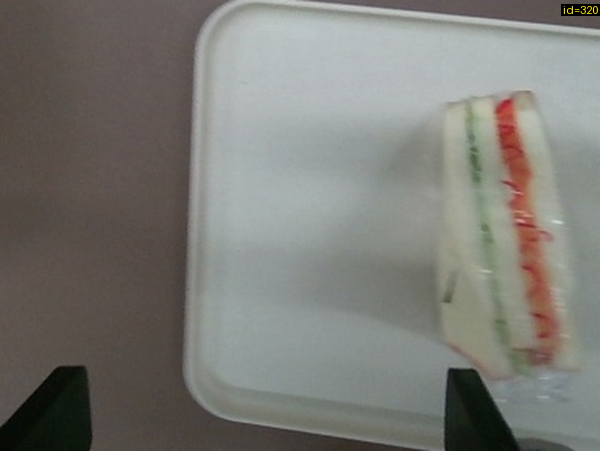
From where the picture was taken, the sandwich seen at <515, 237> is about 261 mm away.
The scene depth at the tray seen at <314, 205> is 356 mm.
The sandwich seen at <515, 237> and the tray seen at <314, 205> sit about 129 mm from each other.
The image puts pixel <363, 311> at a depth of 374 mm.
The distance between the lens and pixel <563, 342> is 250 mm.
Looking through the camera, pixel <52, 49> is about 350 mm away.
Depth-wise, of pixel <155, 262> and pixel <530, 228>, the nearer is pixel <530, 228>.
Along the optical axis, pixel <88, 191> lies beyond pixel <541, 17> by 73 mm.
